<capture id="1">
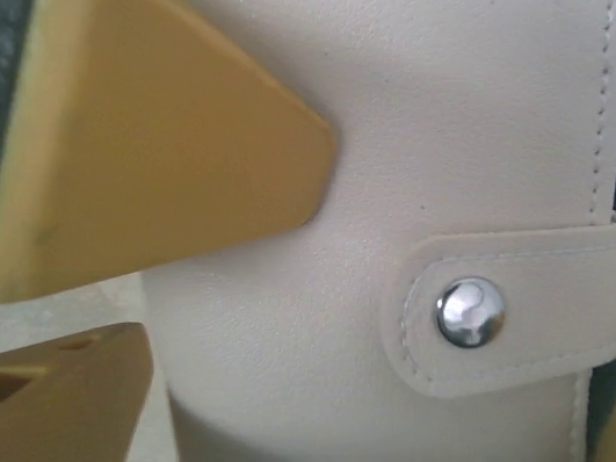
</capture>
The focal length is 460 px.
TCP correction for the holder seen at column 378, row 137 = right 0.3 cm / up 4.9 cm
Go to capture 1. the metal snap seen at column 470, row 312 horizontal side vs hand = right
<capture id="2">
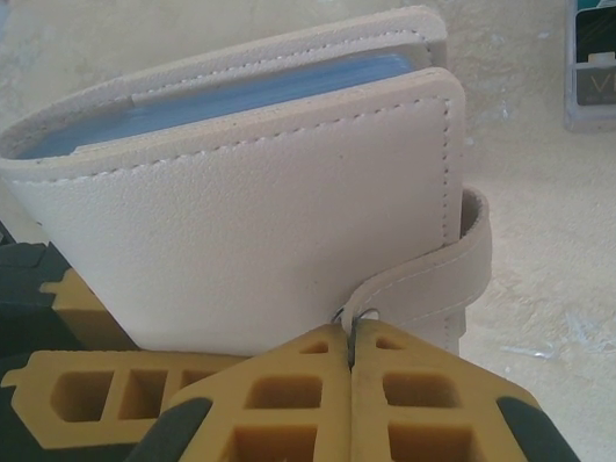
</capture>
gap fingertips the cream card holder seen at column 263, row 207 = 3.7 cm
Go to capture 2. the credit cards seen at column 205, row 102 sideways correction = left 2.7 cm
